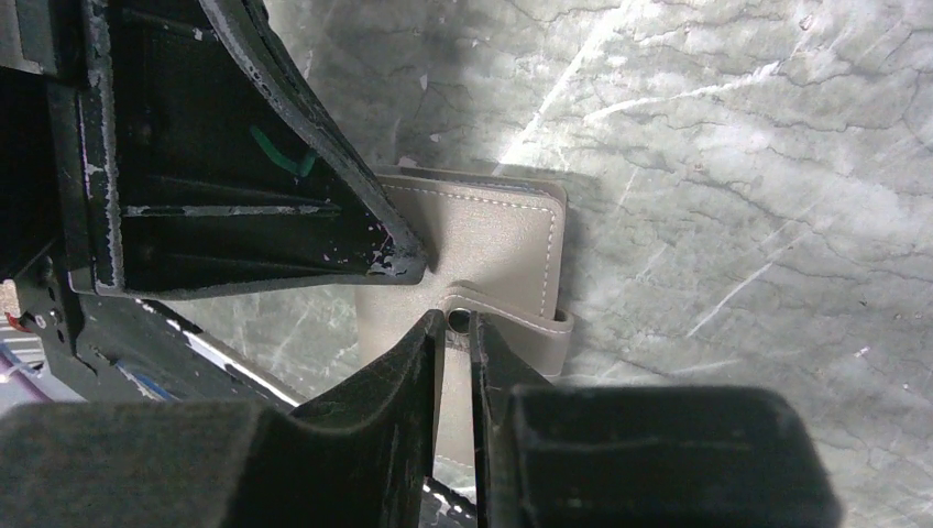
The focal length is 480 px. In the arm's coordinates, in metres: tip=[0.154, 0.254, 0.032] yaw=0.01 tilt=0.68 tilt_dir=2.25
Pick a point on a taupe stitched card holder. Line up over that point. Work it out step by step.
Taupe stitched card holder: pixel (487, 220)
Spot straight below the gripper: (489, 293)
Offset right in the picture ~ 0.006 m
Offset up in the picture ~ 0.031 m
Picture right, in the arm's axes = (cos(yaw), sin(yaw)) = (cos(0.01), sin(0.01)) = (1.000, 0.010)
Picture up, in the arm's axes = (-sin(yaw), cos(yaw)) = (-0.010, 1.000)
Move = offset right * picture right + offset up * picture up = 0.006 * (1.000, 0.010) + 0.031 * (-0.010, 1.000) = (0.006, 0.031) m
Goal = tip + move = (0.154, 0.254) + (0.006, 0.031) = (0.160, 0.285) m
Length of the move = sqrt(0.006**2 + 0.031**2) = 0.032 m
Already lined up (within 0.02 m)? 0.032 >= 0.02, so no
